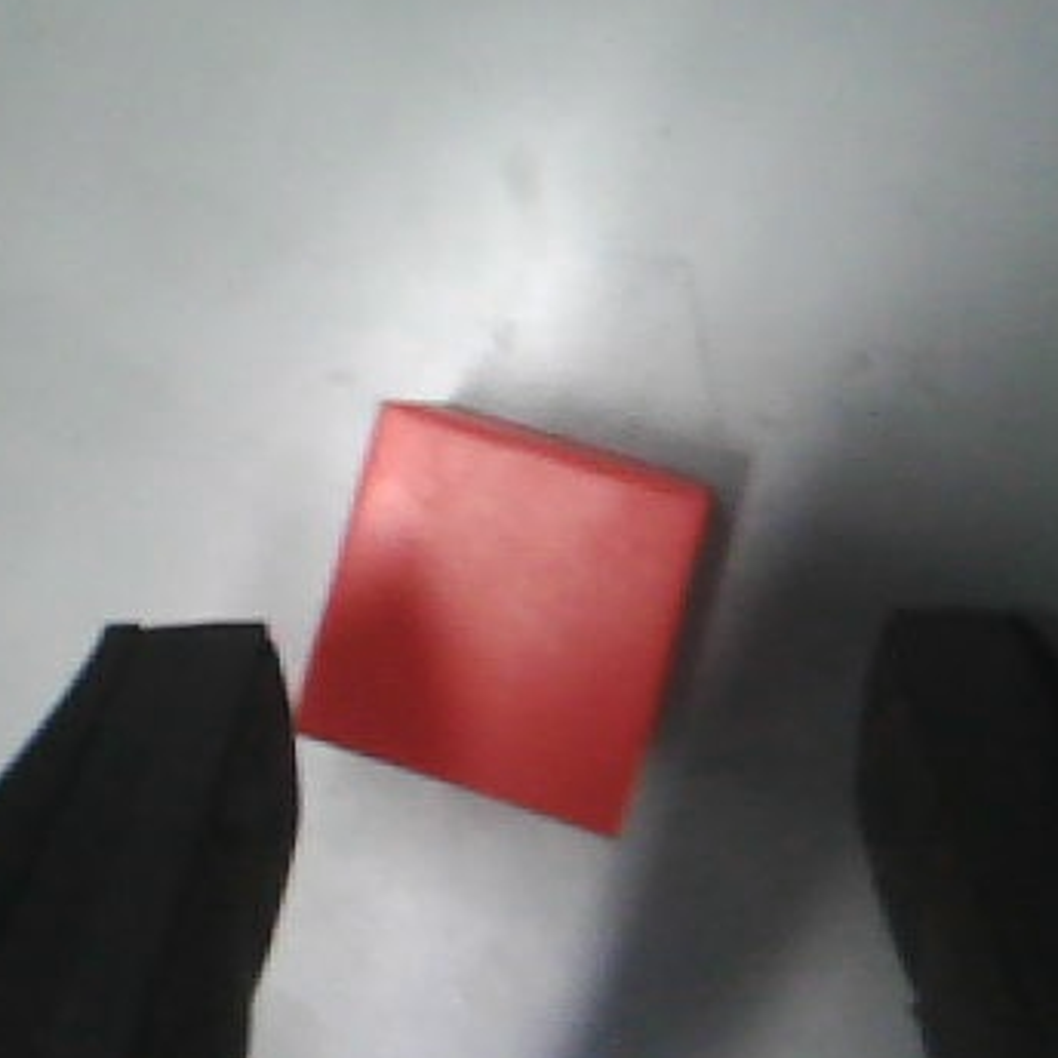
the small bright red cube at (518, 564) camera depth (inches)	6
